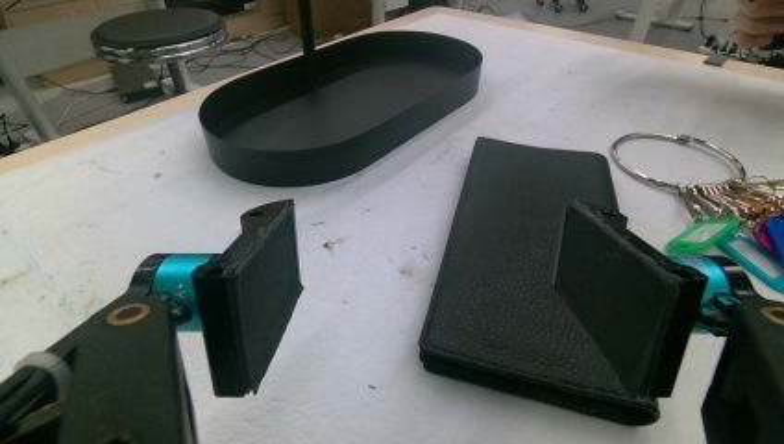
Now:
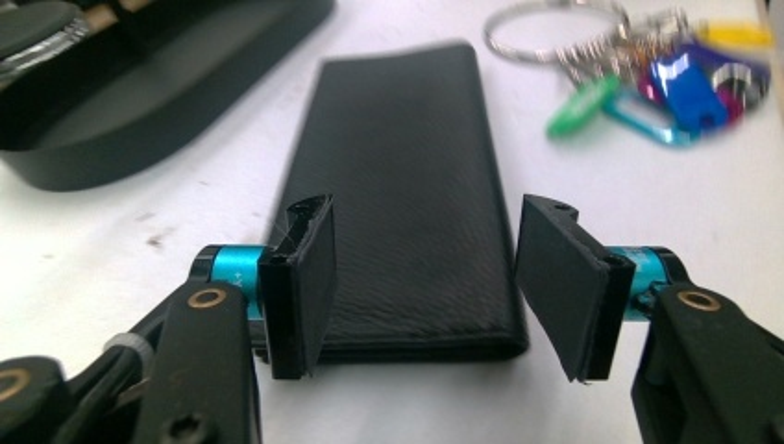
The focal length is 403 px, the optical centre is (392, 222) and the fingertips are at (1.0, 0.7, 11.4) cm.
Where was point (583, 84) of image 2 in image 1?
[701, 217]
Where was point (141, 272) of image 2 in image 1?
[317, 268]
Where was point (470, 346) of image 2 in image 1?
[610, 403]
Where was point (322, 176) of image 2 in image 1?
[480, 235]
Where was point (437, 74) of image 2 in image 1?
[578, 177]
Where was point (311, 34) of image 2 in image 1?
[458, 110]
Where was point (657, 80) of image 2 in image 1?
[772, 232]
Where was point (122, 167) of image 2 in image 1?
[295, 178]
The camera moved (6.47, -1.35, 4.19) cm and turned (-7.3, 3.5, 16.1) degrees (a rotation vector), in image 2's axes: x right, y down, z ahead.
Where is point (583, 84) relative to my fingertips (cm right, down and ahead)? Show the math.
Match in image 1: (701, 217)
Lens distortion: small
Without the rotation = (701, 217) rotated by (7.3, -3.5, -16.1) degrees = (650, 86)
Shift in x = 650 − 583 = 67 px
Pixels from centre = 650 − 392 = 258 px
Depth = (focal length × move right − pixels from centre × move ahead) ÷ shift = (403 × 6.47 − 258 × 4.19) ÷ 67 = (2607.41 − 1081.02) ÷ 67 = 1526.39 ÷ 67 = 22.8 cm
Right of the camera = (x − centre x) × depth ÷ focal length = (583 − 392) × 22.8 ÷ 403 = 10.8 cm
Down from the camera = (y − centre y) × depth ÷ focal length = (84 − 222) × 22.8 ÷ 403 = -7.8 cm
From the fingertips = (right, down, depth) − fingertips = (10.8, -7.8, 22.8) − (1.0, 0.7, 11.4) = (9.8, -8.5, 11.4) cm
Would closing now pinch that exact spot? no
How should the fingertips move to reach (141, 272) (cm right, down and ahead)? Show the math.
Match in image 1: (317, 268)
Lens distortion: small
Without the rotation = (317, 268) rotated by (7.3, -3.5, -16.1) degrees = (301, 240)
Shift in x = 301 − 141 = 160 px
Pixels from centre = 301 − 392 = -91 px
Depth = (focal length × move right − pixels from centre × move ahead) ÷ shift = (403 × 6.47 − (-91) × 4.19) ÷ 160 = (2607.41 − (-381.29)) ÷ 160 = 2988.7 ÷ 160 = 18.7 cm
Right of the camera ≈ -11.8 cm
Down from the camera ≈ 2.4 cm
From the fingertips = (right, down, depth) − fingertips = (-11.8, 2.4, 18.7) − (1.0, 0.7, 11.4) = (-12.8, 1.7, 7.3) cm
Would closing now pinch that exact spot? no
